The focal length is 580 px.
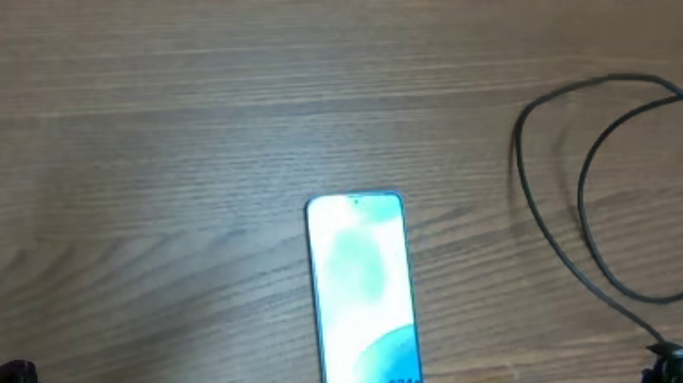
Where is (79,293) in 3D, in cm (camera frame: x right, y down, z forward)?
(-17.7, 6.9, 38.5)

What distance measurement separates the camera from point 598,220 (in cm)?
50.8

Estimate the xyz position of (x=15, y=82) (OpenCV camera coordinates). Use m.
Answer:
(-0.225, -0.075, 0.391)

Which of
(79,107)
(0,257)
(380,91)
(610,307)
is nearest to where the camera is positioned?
(0,257)

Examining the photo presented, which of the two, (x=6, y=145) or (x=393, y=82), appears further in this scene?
(x=393, y=82)

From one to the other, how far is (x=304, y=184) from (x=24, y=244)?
197 mm

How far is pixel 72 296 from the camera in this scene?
0.384 m

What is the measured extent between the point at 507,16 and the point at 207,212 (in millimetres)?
309

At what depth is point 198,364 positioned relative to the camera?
0.401 metres

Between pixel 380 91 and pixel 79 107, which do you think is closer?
pixel 79 107

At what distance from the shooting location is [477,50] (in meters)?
0.497

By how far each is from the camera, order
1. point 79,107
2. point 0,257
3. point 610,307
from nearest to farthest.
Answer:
1. point 0,257
2. point 79,107
3. point 610,307

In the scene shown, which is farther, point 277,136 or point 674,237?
point 674,237

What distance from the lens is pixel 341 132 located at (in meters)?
0.453

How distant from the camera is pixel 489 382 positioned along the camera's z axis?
0.460 m

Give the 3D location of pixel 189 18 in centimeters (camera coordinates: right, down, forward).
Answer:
(-11.4, -13.0, 43.2)

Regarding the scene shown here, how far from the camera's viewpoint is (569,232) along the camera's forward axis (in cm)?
49.8

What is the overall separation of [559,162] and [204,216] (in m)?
0.303

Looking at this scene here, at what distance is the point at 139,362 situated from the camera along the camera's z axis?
39.0 cm

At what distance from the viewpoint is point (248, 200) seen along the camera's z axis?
1.397 ft

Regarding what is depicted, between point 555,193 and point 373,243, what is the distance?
0.569 feet

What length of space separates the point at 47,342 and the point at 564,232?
407mm

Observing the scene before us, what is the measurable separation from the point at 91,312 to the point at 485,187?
315 millimetres
